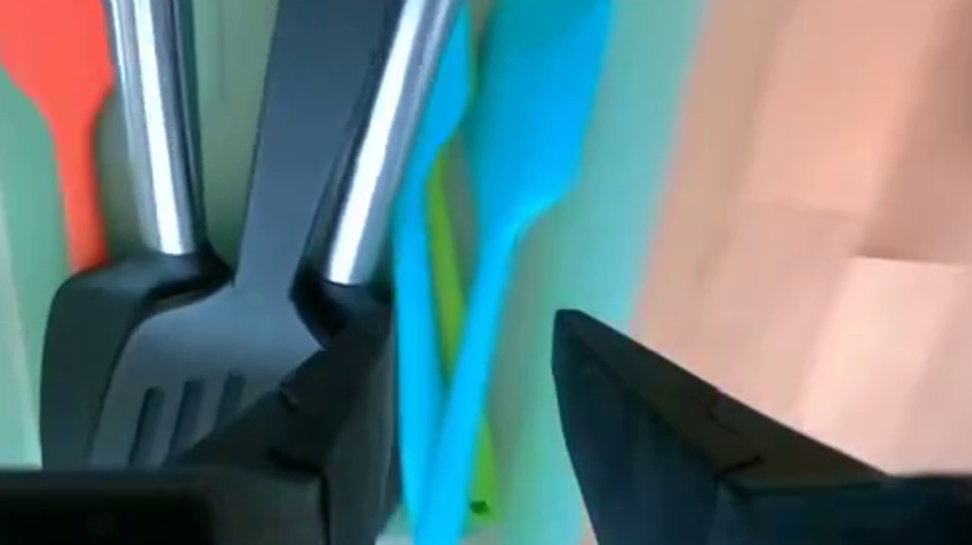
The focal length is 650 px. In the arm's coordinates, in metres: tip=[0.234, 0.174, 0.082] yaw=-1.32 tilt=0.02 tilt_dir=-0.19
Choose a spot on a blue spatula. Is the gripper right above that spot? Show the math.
Blue spatula: pixel (520, 94)
Where the gripper would land: (456, 208)
Gap right in the image ≈ 0.016 m
Gap up in the image ≈ 0.031 m
Image right, in the arm's axes = (cos(yaw), sin(yaw)) = (cos(-1.32), sin(-1.32)) = (0.248, -0.969)
Image up, in the arm's axes = (-sin(yaw), cos(yaw)) = (0.969, 0.248)
Move = gap right × image right + gap up × image up = 0.016 × (0.248, -0.969) + 0.031 × (0.969, 0.248) = (0.034, -0.008) m
Goal = tip + move = (0.234, 0.174) + (0.034, -0.008) = (0.268, 0.166) m
Distance to move = √(0.034² + (-0.008)²) = 0.035 m
Lined up (within 0.02 m)? 0.035 ≥ 0.02, so no
